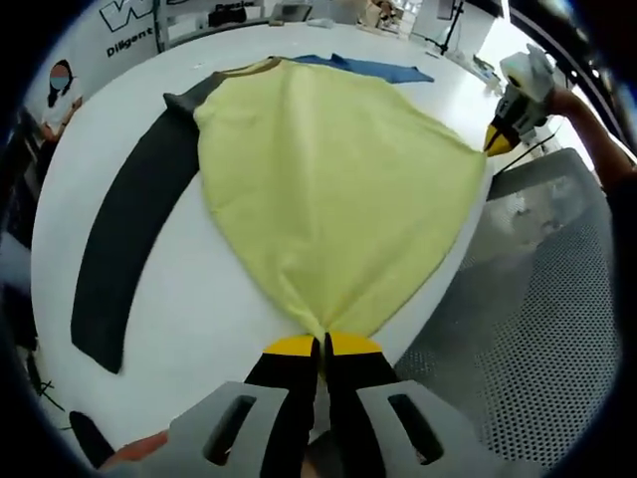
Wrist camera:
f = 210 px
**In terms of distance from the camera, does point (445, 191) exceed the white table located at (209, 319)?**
Yes.

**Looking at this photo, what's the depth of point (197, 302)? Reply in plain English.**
Looks like 11.7 cm.

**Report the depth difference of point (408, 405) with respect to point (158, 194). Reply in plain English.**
Around -9.6 cm, I think.

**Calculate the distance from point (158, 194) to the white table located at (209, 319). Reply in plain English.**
About 12.0 cm.

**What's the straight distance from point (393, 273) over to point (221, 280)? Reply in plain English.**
roughly 12.0 cm

